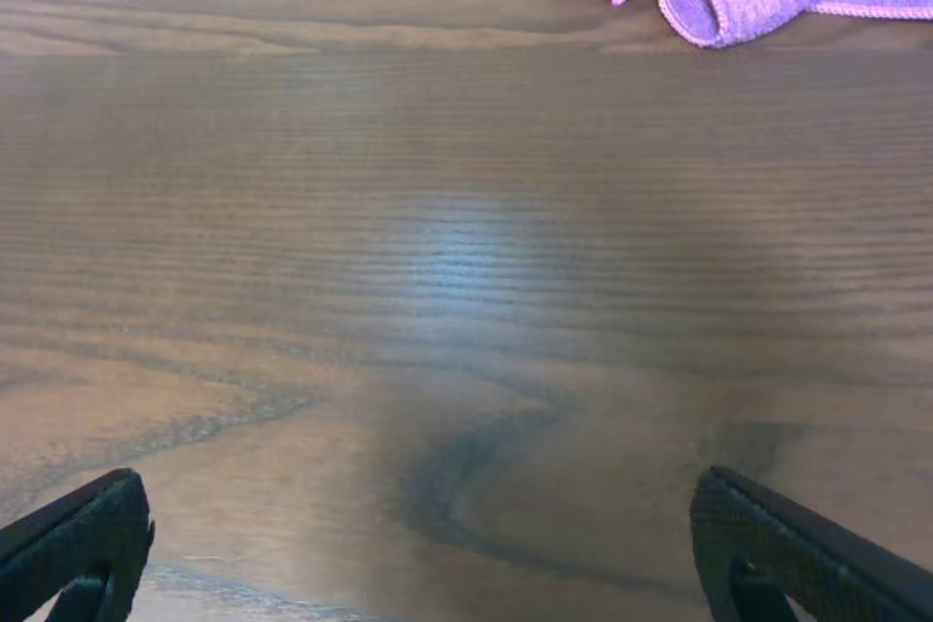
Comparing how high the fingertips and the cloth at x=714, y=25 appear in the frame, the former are lower.
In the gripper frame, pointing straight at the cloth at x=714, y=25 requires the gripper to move up.
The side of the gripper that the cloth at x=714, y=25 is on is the right.
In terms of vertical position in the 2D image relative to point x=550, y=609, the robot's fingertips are further up.
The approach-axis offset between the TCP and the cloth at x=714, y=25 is 21.3 cm.
